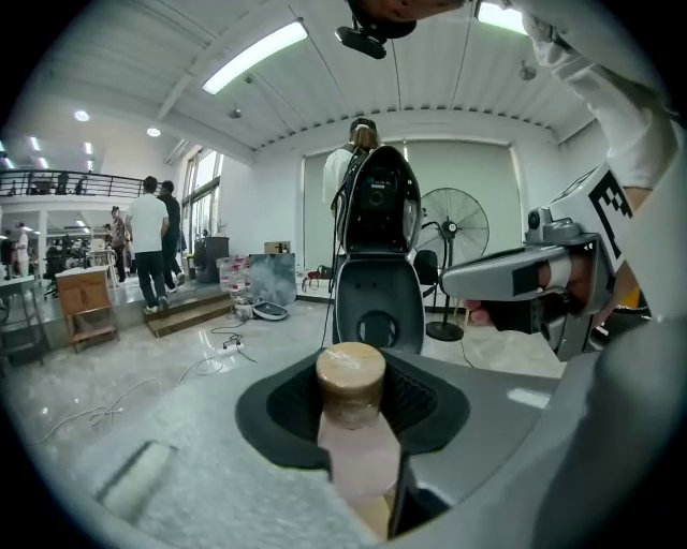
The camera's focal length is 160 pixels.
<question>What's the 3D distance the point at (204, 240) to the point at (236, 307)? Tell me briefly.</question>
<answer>~1.52 m</answer>
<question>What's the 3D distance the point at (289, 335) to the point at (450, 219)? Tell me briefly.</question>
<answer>~1.88 m</answer>
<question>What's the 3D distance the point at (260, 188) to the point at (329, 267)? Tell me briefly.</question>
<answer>~2.01 m</answer>
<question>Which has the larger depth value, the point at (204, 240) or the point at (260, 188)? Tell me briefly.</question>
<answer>The point at (260, 188) is farther.</answer>
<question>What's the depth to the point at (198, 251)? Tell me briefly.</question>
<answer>It's 2.39 m away.</answer>
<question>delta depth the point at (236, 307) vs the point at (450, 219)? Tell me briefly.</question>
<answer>Looks like 0.49 m.</answer>
